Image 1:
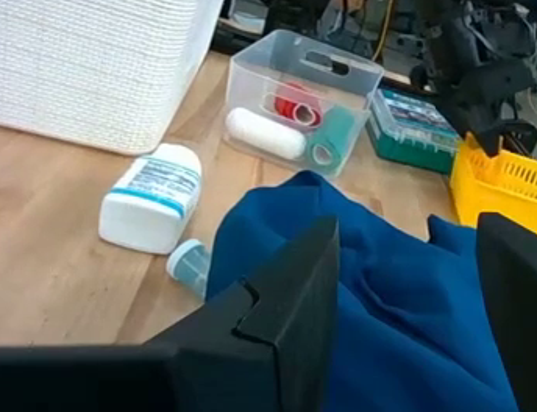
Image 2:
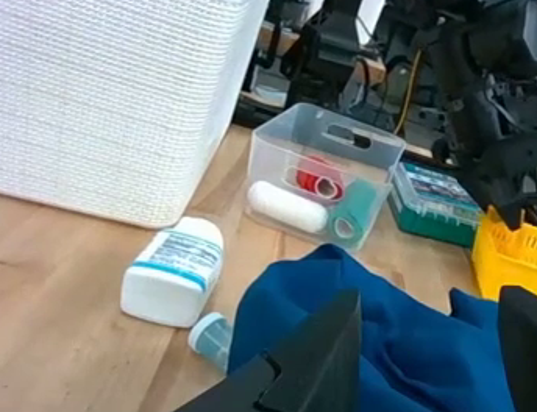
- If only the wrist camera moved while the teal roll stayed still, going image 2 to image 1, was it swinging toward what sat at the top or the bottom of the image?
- the bottom
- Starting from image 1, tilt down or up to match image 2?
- up
